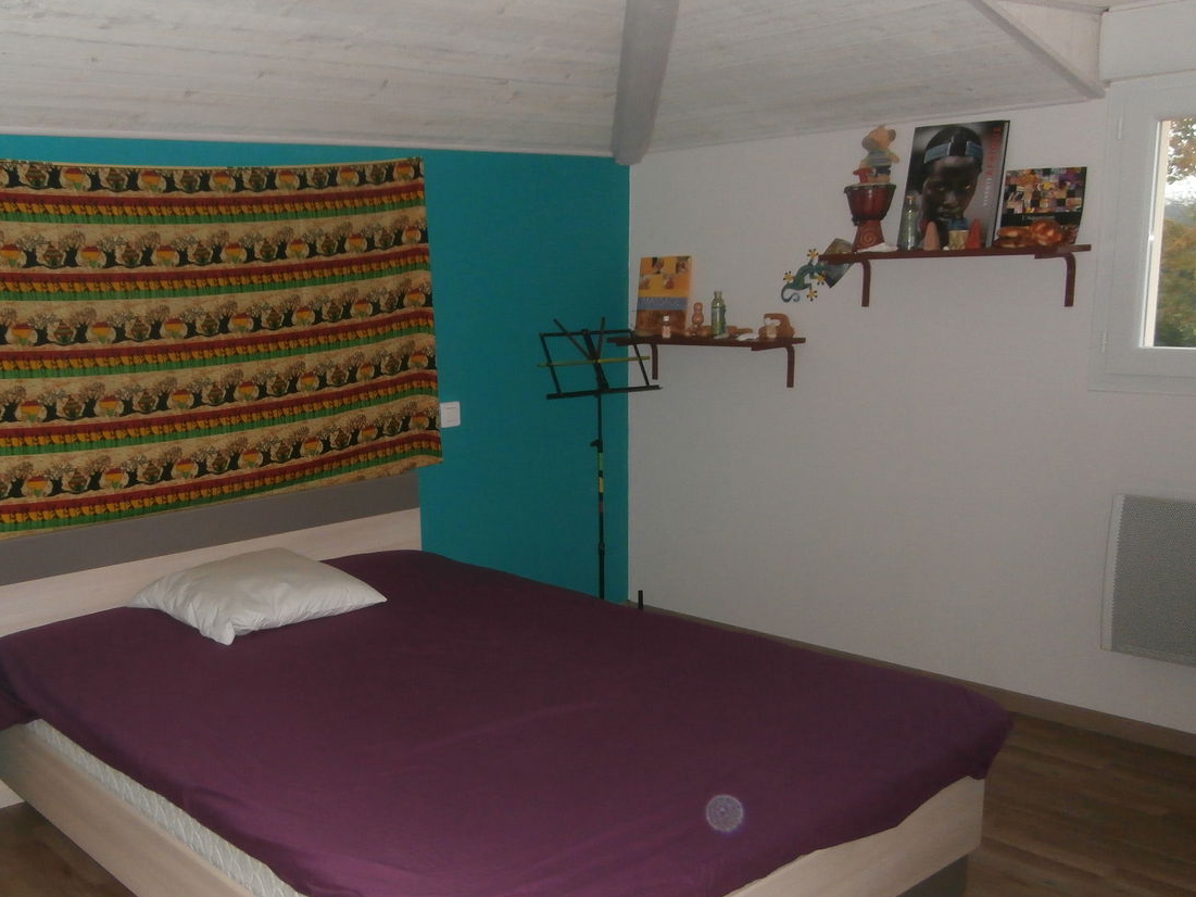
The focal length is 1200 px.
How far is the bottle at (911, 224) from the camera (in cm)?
353.7
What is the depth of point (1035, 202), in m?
3.31
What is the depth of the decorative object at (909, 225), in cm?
353.7
